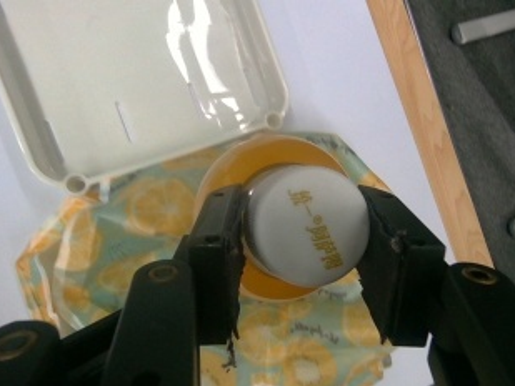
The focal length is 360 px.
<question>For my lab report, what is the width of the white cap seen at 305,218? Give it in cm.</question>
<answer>Close to 3.1 cm.</answer>
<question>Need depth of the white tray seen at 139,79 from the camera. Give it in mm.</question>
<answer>Roughly 303 mm from the viewpoint.</answer>
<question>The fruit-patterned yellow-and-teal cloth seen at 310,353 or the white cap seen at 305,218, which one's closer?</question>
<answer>The nearer one is the white cap.</answer>
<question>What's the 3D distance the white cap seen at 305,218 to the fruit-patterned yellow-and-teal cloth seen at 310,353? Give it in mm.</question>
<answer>I'd say 208 mm.</answer>
